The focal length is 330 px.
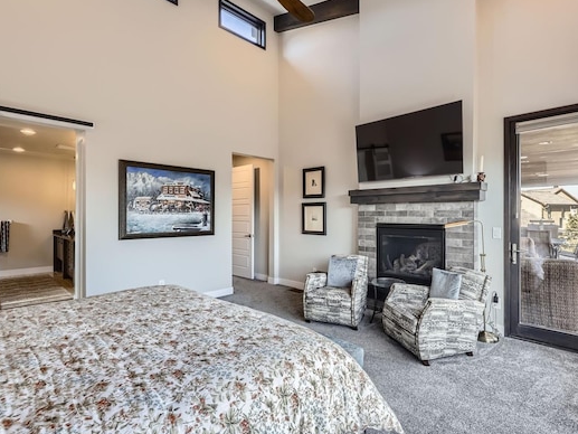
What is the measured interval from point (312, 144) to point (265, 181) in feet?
4.37

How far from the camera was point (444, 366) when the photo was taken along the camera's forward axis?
2.78 metres

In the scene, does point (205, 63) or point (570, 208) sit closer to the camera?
point (570, 208)

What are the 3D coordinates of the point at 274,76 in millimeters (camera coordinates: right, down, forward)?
(-249, -2594, 6078)

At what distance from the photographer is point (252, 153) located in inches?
227

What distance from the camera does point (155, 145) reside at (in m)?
4.65

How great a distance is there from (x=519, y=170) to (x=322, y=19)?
152 inches

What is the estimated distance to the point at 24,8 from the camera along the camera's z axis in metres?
3.68

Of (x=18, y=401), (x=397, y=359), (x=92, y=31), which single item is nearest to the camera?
(x=18, y=401)

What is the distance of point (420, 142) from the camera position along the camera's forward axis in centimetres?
393

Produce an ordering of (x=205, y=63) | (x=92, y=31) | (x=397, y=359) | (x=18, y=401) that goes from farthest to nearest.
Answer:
(x=205, y=63) → (x=92, y=31) → (x=397, y=359) → (x=18, y=401)

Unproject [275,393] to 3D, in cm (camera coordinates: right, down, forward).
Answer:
(-5, 66, 124)

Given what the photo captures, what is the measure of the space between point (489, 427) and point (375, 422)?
1023 millimetres

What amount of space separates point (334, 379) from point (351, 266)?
2853mm

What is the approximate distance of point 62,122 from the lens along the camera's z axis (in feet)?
12.8

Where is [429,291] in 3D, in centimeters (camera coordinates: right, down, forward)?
(155, 82, 349)

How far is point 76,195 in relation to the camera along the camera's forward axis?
4.23 m

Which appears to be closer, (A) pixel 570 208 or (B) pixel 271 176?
(A) pixel 570 208

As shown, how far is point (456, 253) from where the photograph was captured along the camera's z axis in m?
3.74

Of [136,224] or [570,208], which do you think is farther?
[136,224]

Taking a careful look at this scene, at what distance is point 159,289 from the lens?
8.59 ft

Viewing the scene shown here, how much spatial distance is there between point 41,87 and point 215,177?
7.39 ft

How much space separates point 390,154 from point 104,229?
12.3 feet
